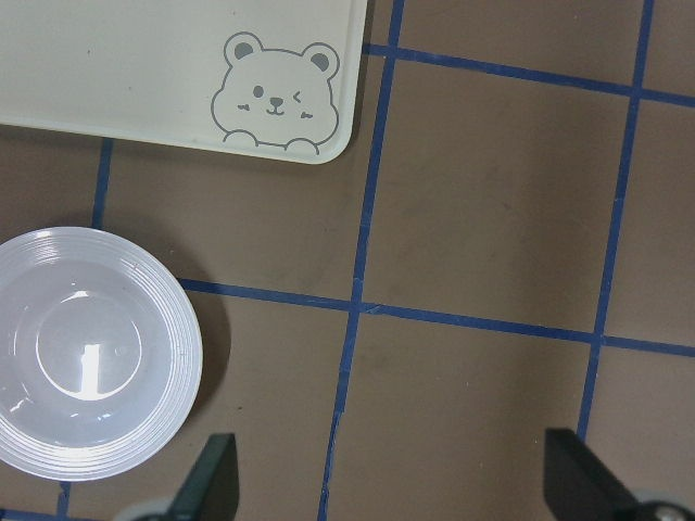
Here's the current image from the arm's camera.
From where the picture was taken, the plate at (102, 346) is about 18.3 inches away.
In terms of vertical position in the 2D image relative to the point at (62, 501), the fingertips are further up.
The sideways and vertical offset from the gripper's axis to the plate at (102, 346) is 9.5 inches left and 2.2 inches down.
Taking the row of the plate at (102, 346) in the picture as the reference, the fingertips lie below it.
